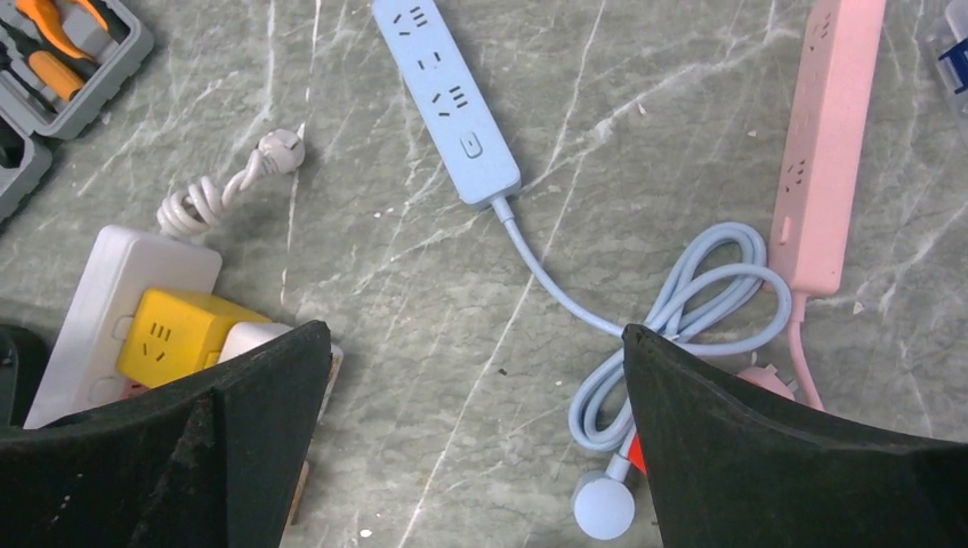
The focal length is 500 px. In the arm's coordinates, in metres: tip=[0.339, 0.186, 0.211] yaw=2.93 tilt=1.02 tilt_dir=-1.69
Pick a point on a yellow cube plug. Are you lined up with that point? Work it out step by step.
Yellow cube plug: at (183, 322)
Going straight down, the gripper lands at: (532, 339)
Error right in the picture ≈ -0.215 m
Error up in the picture ≈ 0.010 m
Picture right, in the arm's axes = (cos(yaw), sin(yaw)) = (cos(2.93), sin(2.93)) = (-0.978, 0.210)
Picture up, in the arm's axes = (-sin(yaw), cos(yaw)) = (-0.210, -0.978)
Move = error right × picture right + error up × picture up = -0.215 × (-0.978, 0.210) + 0.010 × (-0.210, -0.978) = (0.208, -0.055) m
New position = tip + move = (0.339, 0.186) + (0.208, -0.055) = (0.547, 0.131) m
Length of the move = √(0.208² + (-0.055)²) = 0.215 m
Lined up (within 0.02 m)? 0.215 ≥ 0.02, so no
